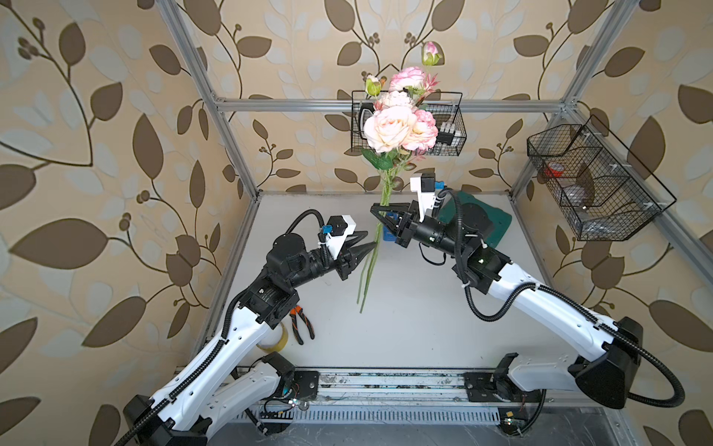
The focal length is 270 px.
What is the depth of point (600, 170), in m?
0.768
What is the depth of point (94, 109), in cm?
54.7
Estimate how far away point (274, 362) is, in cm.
66.1
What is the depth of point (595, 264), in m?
0.831
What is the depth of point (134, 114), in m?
0.657
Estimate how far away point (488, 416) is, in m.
0.710
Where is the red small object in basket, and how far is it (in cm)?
(548, 170), 82.8 cm
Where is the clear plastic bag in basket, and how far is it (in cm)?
(575, 195), 81.1 cm
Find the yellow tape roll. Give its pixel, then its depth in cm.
(280, 345), 80.2 cm
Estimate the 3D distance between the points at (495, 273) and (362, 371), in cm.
50.2
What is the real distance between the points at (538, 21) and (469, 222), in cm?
70.0
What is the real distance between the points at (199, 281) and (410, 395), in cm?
73.2
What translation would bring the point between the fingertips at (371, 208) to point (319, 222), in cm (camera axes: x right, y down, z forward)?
-10.2, 2.9, -6.0
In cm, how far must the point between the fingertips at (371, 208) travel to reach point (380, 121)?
20.1
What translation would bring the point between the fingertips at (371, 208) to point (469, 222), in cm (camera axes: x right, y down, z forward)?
16.9, 2.9, -11.0
